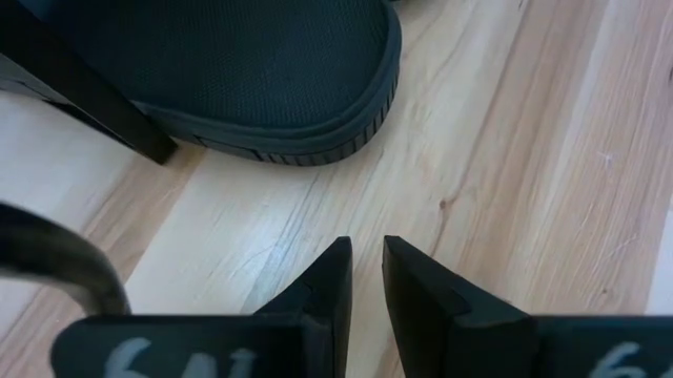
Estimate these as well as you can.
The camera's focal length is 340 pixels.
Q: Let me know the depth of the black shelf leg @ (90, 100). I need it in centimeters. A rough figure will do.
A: That's 10 centimetres.
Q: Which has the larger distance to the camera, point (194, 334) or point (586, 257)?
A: Point (586, 257) sits farther back.
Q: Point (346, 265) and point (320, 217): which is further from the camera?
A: I'd go with point (320, 217).
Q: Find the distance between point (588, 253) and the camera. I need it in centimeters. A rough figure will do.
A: The camera is 13 centimetres from point (588, 253).
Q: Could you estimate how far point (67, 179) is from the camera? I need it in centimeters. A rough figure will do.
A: Maybe 14 centimetres.
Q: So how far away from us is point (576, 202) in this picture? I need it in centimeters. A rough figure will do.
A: The depth is 13 centimetres.
